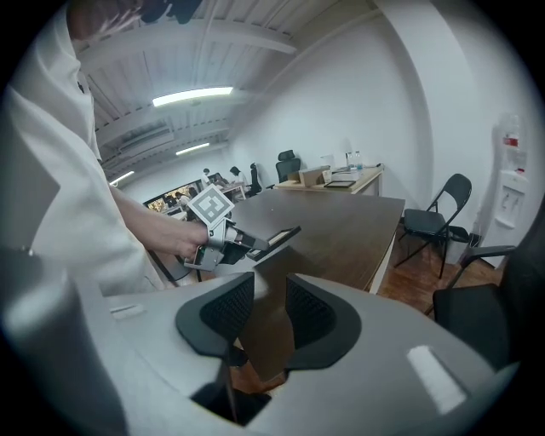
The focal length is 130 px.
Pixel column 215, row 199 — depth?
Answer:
9.0 inches
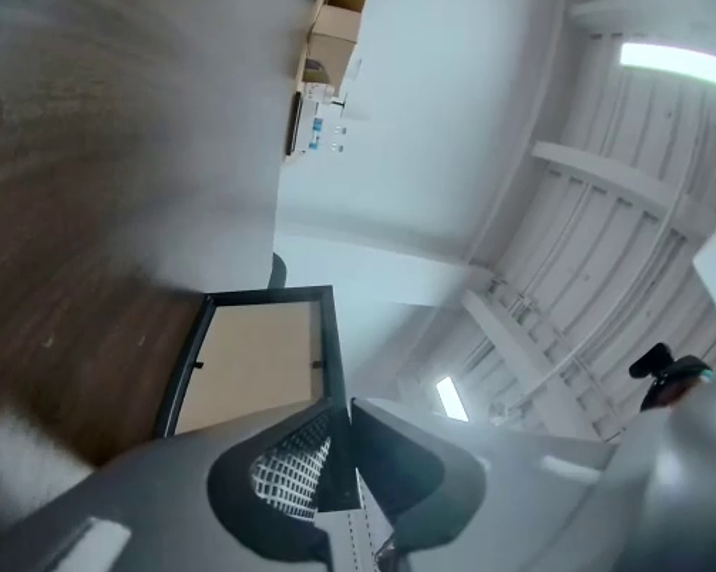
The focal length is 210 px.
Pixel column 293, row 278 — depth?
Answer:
68.1 inches
